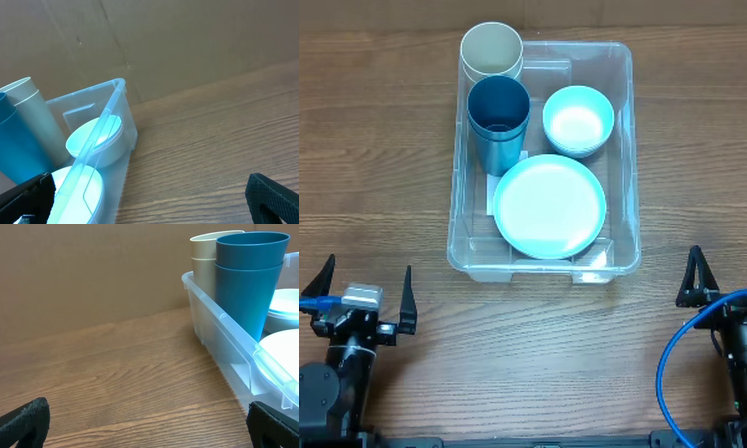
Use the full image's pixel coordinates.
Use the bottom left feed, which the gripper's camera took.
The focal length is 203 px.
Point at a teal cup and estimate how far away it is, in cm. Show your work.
Location: (249, 274)
Opposite edges: (215, 285), (270, 302)
Span in the image = √((270 − 215)² + (302 − 285)²) = 58 px
Actual span ≈ 7.8 cm
Distance from the camera = focal length × actual span / span in the image = 203 × 7.8 / 58 = 27.3 cm
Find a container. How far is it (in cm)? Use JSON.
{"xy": [224, 333], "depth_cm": 24.7}
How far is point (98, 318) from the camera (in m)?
0.61
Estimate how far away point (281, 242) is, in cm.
23.2
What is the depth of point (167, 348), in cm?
44.3
